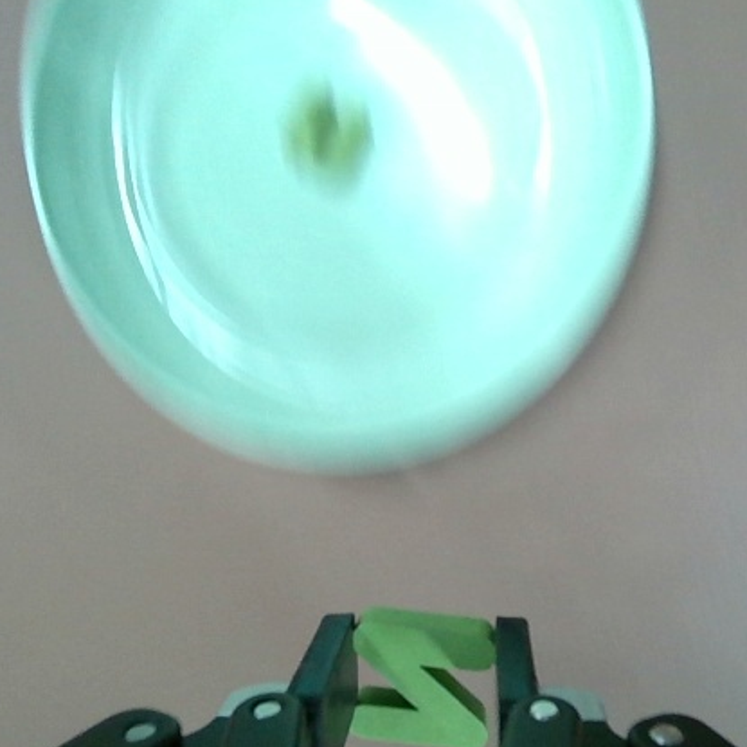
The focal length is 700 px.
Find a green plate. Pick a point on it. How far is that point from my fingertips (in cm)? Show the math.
Where the fingertips would meet: at (422, 681), depth ≈ 16.4 cm
Green plate: at (342, 204), depth ≈ 23.2 cm
Ahead = object depth - fingertip depth = 23.2 - 16.4 = 6.8 cm
Right of the fingertips ≈ -3.1 cm
Down from the fingertips ≈ -13.3 cm
Total distance = sqrt(ahead^2 + right^2 + down^2) = sqrt(6.8^2 + (-3.1)^2 + (-13.3)^2) = 15.3 cm
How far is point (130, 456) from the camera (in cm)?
26.4
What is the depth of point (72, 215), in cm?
23.3
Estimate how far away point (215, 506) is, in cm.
26.3
